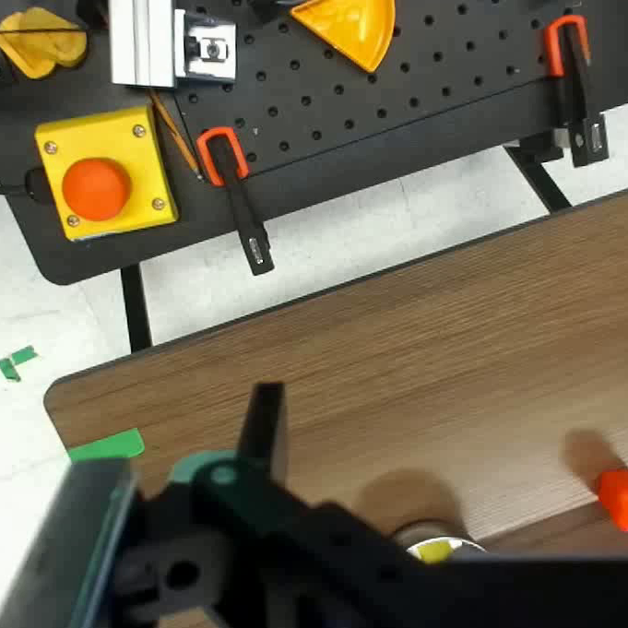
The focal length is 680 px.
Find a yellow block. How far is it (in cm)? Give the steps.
Location: (112, 135)
Endpoints: (94, 115), (117, 232)
Size in pixels = √((117 - 94)² + (232 - 115)²) = 119 px
Real size ≈ 7.4 cm
Distance = focal length × real size / size in pixels = 680 × 7.4 / 119 = 42.3 cm
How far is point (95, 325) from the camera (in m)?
1.207
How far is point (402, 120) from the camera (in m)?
0.500
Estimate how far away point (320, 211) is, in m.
1.173
